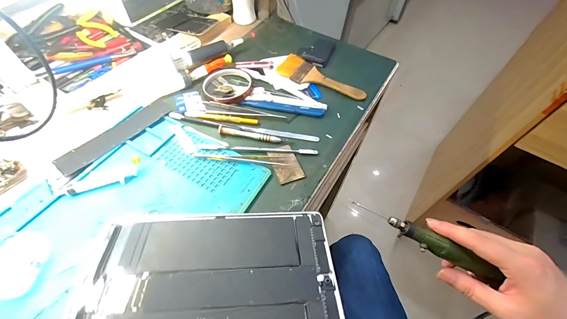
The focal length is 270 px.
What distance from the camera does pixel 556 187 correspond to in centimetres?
98.0

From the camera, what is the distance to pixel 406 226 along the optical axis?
0.905 feet

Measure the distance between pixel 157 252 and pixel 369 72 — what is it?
45.4 cm

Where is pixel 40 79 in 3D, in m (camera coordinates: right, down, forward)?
(-0.406, -0.133, 0.444)

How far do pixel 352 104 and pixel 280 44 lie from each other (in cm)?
21.0

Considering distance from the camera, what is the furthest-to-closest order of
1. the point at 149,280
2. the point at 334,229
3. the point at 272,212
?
the point at 334,229, the point at 272,212, the point at 149,280

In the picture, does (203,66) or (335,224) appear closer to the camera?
(203,66)

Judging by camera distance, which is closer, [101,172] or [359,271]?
[101,172]

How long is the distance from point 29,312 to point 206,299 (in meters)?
0.176

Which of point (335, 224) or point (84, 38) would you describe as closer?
point (84, 38)

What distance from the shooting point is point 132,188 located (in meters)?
0.340

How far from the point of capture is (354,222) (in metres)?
1.121

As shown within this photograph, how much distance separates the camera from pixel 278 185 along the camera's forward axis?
357 millimetres

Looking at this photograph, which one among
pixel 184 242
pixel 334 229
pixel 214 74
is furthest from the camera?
pixel 334 229

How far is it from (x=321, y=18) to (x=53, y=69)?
98.3 centimetres

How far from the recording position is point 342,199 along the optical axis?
3.828 feet

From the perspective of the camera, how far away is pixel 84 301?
24.5cm

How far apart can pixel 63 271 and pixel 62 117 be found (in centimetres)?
24.0

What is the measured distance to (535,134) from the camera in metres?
0.529

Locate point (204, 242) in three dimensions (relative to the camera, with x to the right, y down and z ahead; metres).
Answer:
(-0.088, 0.093, 0.298)

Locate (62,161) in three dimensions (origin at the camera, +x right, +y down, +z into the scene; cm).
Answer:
(-29.1, 0.2, 35.0)

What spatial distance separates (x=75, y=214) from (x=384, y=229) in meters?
1.035

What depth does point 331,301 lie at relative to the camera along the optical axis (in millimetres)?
257
